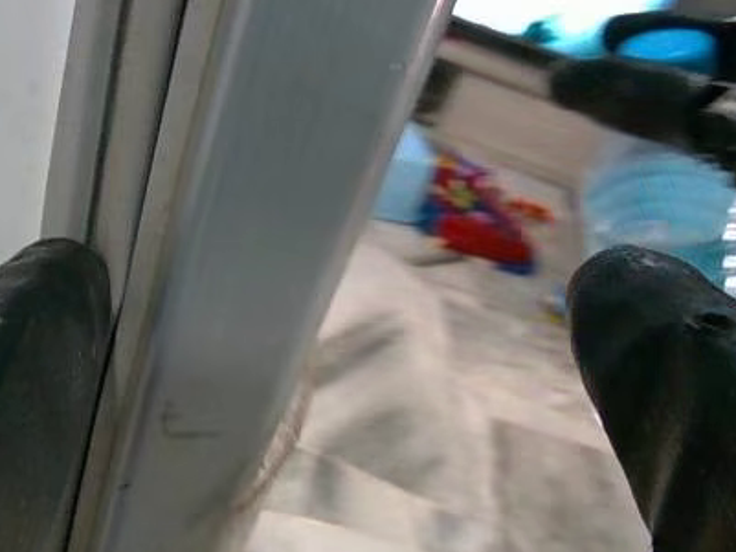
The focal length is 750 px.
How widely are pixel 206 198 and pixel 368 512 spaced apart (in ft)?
3.466

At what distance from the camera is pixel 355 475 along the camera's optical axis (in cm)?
112.9

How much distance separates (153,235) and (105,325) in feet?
0.045

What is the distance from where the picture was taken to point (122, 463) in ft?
0.322

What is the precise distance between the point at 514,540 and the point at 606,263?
114.4cm

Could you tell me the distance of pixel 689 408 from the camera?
7.9cm

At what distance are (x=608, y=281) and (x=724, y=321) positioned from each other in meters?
0.020

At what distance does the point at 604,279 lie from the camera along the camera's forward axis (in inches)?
3.85

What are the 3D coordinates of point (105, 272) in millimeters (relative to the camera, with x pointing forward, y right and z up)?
(88, -32, 0)

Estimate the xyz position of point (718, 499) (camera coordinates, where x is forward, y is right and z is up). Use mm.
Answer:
(74, 33, -21)

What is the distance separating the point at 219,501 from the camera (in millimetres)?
112

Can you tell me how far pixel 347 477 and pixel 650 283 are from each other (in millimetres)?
1075

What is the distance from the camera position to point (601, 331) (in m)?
0.098

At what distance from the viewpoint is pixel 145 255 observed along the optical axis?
94 millimetres

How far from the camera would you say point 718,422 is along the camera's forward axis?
0.074 m

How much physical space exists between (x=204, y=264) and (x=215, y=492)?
3.6 centimetres

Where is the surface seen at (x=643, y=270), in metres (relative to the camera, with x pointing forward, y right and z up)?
(0.093, 0.033, 0.001)

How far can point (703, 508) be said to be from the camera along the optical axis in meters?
0.077
